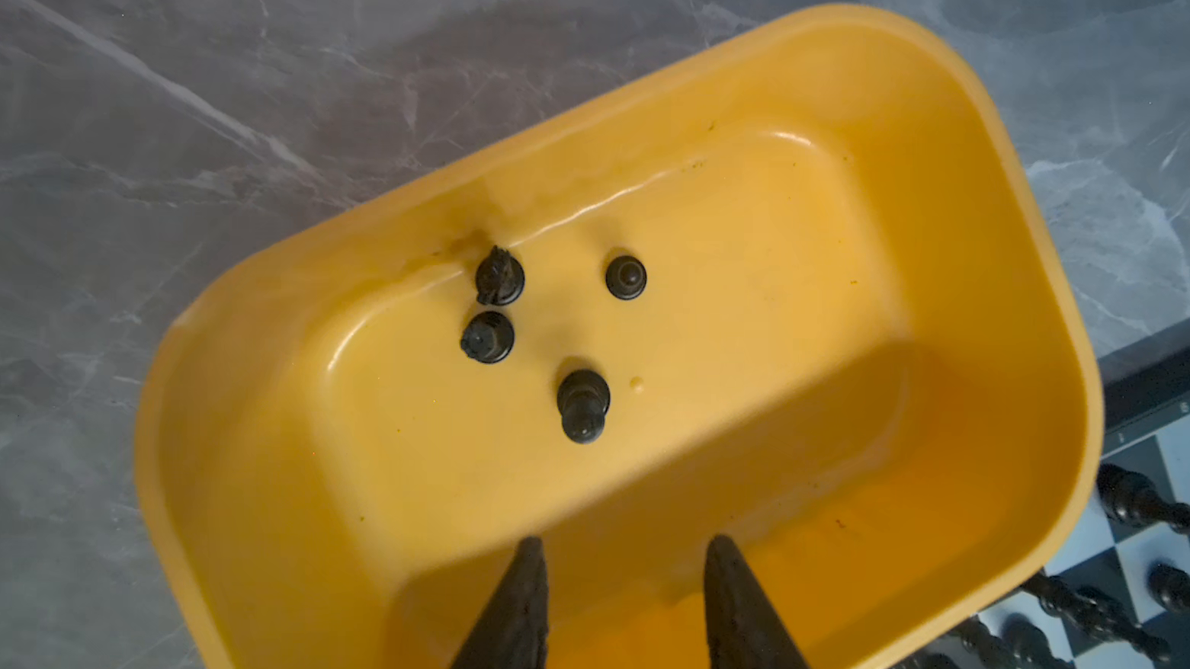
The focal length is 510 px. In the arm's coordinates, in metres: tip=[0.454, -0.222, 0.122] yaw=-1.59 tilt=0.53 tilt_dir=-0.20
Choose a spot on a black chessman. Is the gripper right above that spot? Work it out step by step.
Black chessman: pixel (1177, 593)
Going straight down, the gripper lands at: (599, 441)
Error right in the picture: about 0.224 m
Error up in the picture: about -0.061 m
Picture right, in the arm's axes = (cos(yaw), sin(yaw)) = (cos(-1.59), sin(-1.59)) = (-0.019, -1.000)
Picture up, in the arm's axes = (-sin(yaw), cos(yaw)) = (1.000, -0.019)
Move = error right * picture right + error up * picture up = 0.224 * (-0.019, -1.000) + (-0.061) * (1.000, -0.019) = (-0.065, -0.223) m
Goal = tip + move = (0.454, -0.222) + (-0.065, -0.223) = (0.389, -0.445) m
Distance to move = sqrt((-0.065)^2 + (-0.223)^2) = 0.232 m
Lined up (within 0.02 m)? 0.232 >= 0.02, so no
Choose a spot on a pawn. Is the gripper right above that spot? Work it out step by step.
Pawn: pixel (1024, 637)
Going straight down, the gripper lands at: (599, 441)
Error right in the picture: about 0.161 m
Error up in the picture: about -0.074 m
Picture right, in the arm's axes = (cos(yaw), sin(yaw)) = (cos(-1.59), sin(-1.59)) = (-0.019, -1.000)
Picture up, in the arm's axes = (-sin(yaw), cos(yaw)) = (1.000, -0.019)
Move = error right * picture right + error up * picture up = 0.161 * (-0.019, -1.000) + (-0.074) * (1.000, -0.019) = (-0.077, -0.160) m
Goal = tip + move = (0.454, -0.222) + (-0.077, -0.160) = (0.377, -0.382) m
Distance to move = sqrt((-0.077)^2 + (-0.160)^2) = 0.178 m
Lined up (within 0.02 m)? 0.178 >= 0.02, so no
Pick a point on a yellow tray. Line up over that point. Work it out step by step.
Yellow tray: pixel (847, 357)
Going straight down, the gripper lands at: (599, 441)
Error right in the picture: about 0.101 m
Error up in the picture: about 0.025 m
Picture right, in the arm's axes = (cos(yaw), sin(yaw)) = (cos(-1.59), sin(-1.59)) = (-0.019, -1.000)
Picture up, in the arm's axes = (-sin(yaw), cos(yaw)) = (1.000, -0.019)
Move = error right * picture right + error up * picture up = 0.101 * (-0.019, -1.000) + 0.025 * (1.000, -0.019) = (0.023, -0.101) m
Goal = tip + move = (0.454, -0.222) + (0.023, -0.101) = (0.477, -0.323) m
Distance to move = sqrt(0.023^2 + (-0.101)^2) = 0.104 m
Lined up before moving (within 0.02 m)? 0.104 >= 0.02, so no
